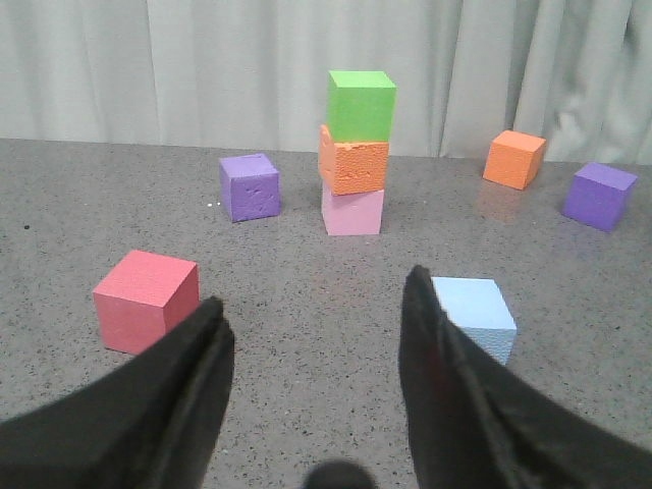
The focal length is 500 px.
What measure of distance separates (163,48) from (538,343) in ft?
1.984

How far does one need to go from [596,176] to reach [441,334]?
627 mm

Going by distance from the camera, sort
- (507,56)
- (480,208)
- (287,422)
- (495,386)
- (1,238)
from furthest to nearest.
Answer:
(507,56)
(480,208)
(1,238)
(287,422)
(495,386)

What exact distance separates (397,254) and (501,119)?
1.132ft

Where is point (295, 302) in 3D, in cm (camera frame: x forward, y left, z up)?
(48.7, 3.0, -7.8)

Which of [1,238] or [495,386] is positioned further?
[1,238]

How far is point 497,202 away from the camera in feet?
2.262

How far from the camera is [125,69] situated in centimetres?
72.2

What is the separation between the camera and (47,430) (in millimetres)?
65

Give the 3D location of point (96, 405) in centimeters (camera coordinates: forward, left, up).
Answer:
(7.1, 3.3, -2.6)

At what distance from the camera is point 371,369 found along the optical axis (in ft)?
1.376

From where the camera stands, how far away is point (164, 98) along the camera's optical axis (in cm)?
74.5

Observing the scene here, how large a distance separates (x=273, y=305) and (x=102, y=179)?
34.8 centimetres

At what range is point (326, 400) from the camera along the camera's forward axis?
1.279 ft

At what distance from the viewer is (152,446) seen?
74 mm

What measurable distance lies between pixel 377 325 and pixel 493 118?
45.5 cm

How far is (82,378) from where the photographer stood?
0.395m

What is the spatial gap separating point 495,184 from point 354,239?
270 mm

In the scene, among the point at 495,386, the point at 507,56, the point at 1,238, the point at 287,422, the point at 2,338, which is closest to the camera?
the point at 495,386

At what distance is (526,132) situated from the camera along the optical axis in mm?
790

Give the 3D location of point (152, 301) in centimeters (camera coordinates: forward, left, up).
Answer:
(38.5, 13.4, -6.1)

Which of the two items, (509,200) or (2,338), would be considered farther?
(509,200)

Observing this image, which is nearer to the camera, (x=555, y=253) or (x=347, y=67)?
(x=555, y=253)
